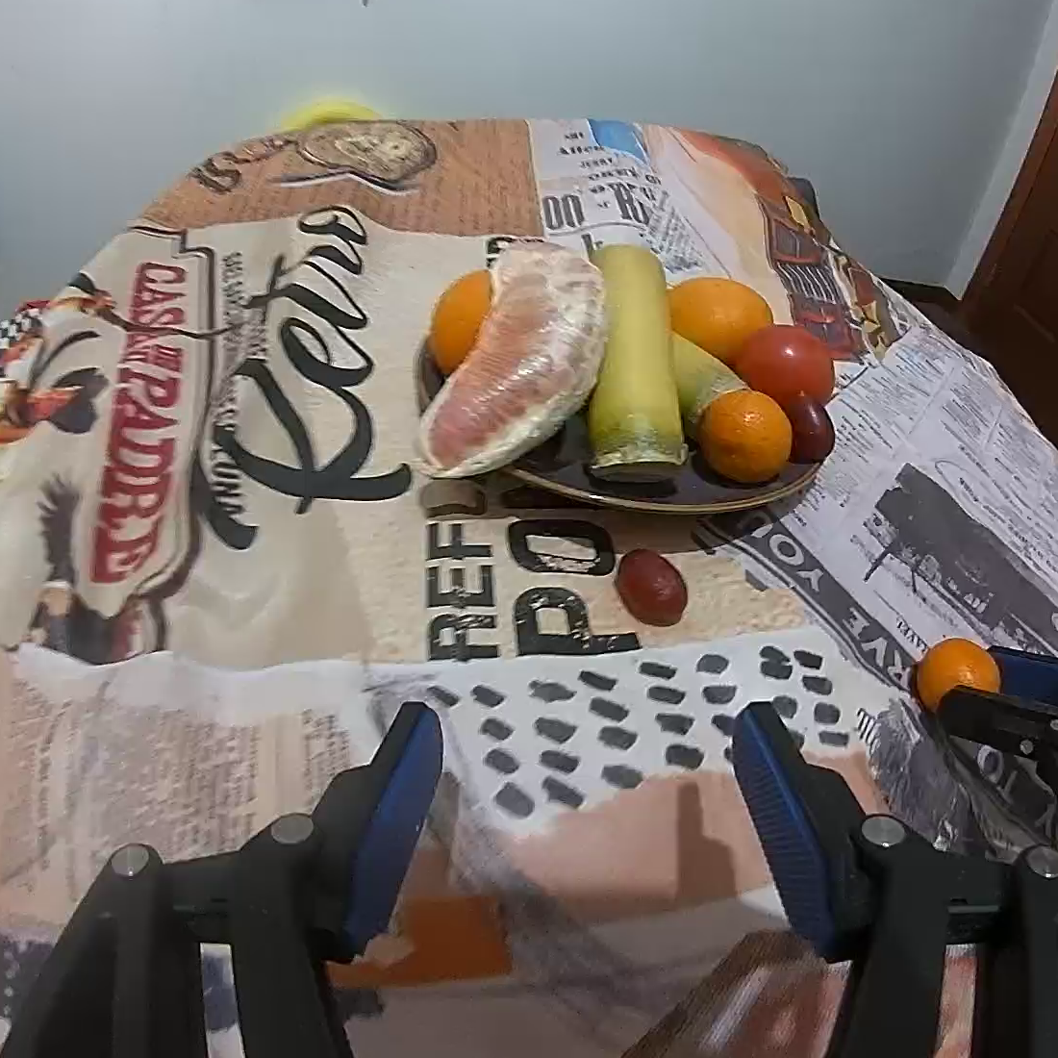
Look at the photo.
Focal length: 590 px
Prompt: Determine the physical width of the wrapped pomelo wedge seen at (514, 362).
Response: 4.5 cm

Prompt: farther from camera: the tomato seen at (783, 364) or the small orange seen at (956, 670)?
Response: the tomato

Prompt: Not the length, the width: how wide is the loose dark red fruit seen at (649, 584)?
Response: 2.9 cm

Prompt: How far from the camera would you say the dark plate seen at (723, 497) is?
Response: 21.8 cm

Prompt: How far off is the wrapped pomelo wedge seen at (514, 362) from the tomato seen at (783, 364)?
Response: 12.1 cm

